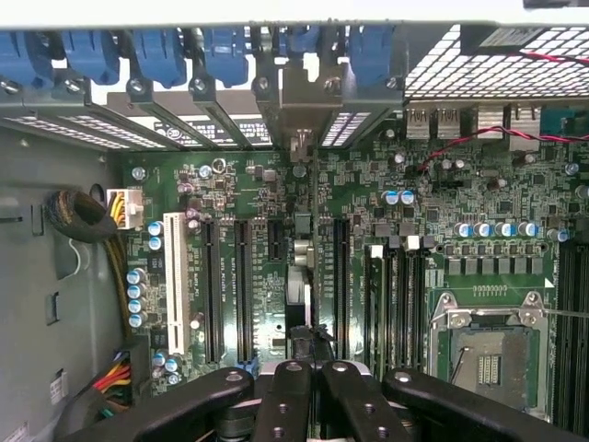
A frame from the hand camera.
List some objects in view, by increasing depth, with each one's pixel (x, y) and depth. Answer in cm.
- blue plastic clip: [370, 49]; 10.1 cm
- blue plastic clip: [159, 53]; 10.1 cm
- blue plastic clip: [225, 49]; 10.2 cm
- blue plastic clip: [25, 60]; 10.2 cm
- blue plastic clip: [94, 54]; 10.3 cm
- blue plastic clip: [301, 40]; 10.6 cm
- black cable bundle: [75, 215]; 16.7 cm
- white PCI slot: [176, 258]; 21.8 cm
- blue capacitor: [408, 198]; 21.9 cm
- blue capacitor: [390, 197]; 22.0 cm
- black expansion slot: [275, 228]; 22.5 cm
- green motherboard: [448, 271]; 22.5 cm
- black memory slot: [340, 226]; 22.5 cm
- black memory slot: [242, 228]; 22.6 cm
- blue plastic clip: [253, 366]; 22.9 cm
- black memory slot: [212, 295]; 22.9 cm
- black memory slot: [417, 327]; 23.0 cm
- black memory slot: [402, 321]; 23.1 cm
- black expansion slot: [571, 391]; 23.3 cm

